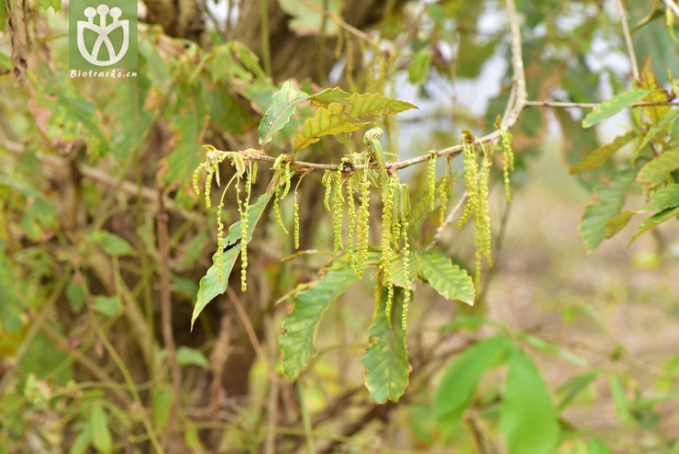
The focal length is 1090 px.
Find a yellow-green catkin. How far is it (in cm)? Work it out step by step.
Pixel: (387, 242)
Edge pixels: (389, 324), (391, 175)
Span in pixels = sqrt((391 - 389)**2 + (324 - 175)**2) = 149 px
Physical span ~ 8.4 cm
Depth = focal length * physical span / span in pixels = 1090 * 8.4 / 149 = 61.4 cm
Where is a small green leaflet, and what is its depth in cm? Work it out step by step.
Pixel: (228, 258)
Edge pixels: (191, 328), (266, 192)
Span in pixels = sqrt((266 - 191)**2 + (328 - 192)**2) = 155 px
Physical span ~ 8.8 cm
Depth = focal length * physical span / span in pixels = 1090 * 8.8 / 155 = 61.9 cm
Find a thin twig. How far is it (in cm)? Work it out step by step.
Pixel: (168, 315)
Edge pixels: (161, 187), (166, 446)
Span in pixels = sqrt((166 - 161)**2 + (446 - 187)**2) = 259 px
Physical span ~ 21.5 cm
Depth = focal length * physical span / span in pixels = 1090 * 21.5 / 259 = 90.5 cm
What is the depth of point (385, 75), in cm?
88.7
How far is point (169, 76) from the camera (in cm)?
81.5
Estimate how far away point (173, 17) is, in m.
0.920
